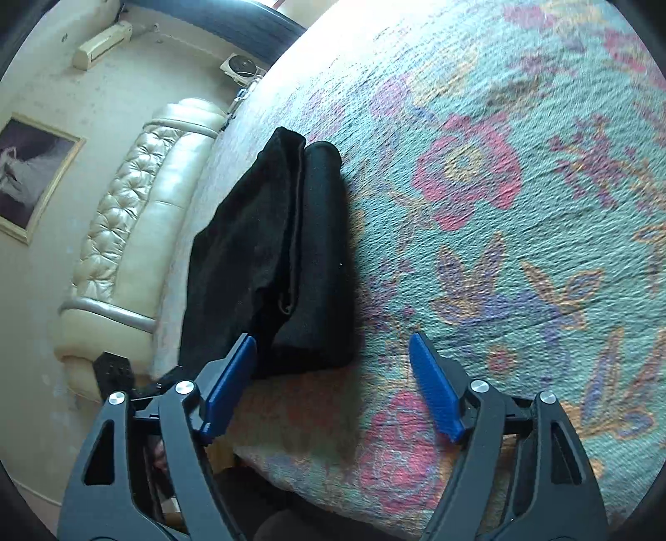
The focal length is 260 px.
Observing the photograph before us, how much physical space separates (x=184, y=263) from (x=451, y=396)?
38.97 inches

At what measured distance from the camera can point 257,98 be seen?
95.9 cm

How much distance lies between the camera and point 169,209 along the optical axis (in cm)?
118.0

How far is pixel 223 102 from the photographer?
192.7 cm

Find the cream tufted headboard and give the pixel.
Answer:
(121,232)

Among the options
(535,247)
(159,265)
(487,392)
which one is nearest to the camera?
(487,392)

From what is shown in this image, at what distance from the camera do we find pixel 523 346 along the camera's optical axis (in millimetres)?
83

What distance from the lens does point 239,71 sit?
1.91m

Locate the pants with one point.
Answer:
[300,258]

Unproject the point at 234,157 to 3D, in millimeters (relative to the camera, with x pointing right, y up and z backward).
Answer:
(-333, 376, -756)

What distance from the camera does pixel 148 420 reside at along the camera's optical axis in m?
0.06

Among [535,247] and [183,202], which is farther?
[183,202]

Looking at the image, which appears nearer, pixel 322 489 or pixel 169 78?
pixel 322 489

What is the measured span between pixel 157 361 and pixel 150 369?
212 mm

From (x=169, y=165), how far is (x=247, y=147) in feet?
3.28

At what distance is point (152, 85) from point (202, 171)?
1367 mm

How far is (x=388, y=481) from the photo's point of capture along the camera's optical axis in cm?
10.0

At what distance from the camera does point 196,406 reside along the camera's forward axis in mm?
66

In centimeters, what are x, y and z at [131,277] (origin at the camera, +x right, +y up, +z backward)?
(-100.1, -4.2, -96.9)
